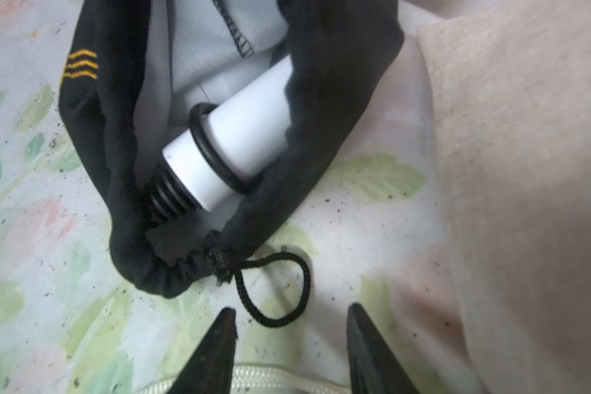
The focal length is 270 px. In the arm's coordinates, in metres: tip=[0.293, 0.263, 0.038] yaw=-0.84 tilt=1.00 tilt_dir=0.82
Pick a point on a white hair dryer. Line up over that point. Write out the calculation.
White hair dryer: pixel (227, 146)
Where the gripper would land: (297, 321)
Offset right in the image ≈ -0.024 m
Offset up in the image ≈ 0.056 m
Image right, in the arm's axes = (cos(yaw), sin(yaw)) = (cos(-0.84), sin(-0.84)) = (0.667, -0.745)
Image up, in the arm's axes = (-sin(yaw), cos(yaw)) = (0.745, 0.667)
Move = offset right · image right + offset up · image up = -0.024 · (0.667, -0.745) + 0.056 · (0.745, 0.667) = (0.026, 0.055) m
Goal = tip + move = (0.293, 0.263) + (0.026, 0.055) = (0.319, 0.318) m
Distance to move = √(0.026² + 0.055²) = 0.061 m
Lined up already (within 0.02 m)? 0.061 ≥ 0.02, so no
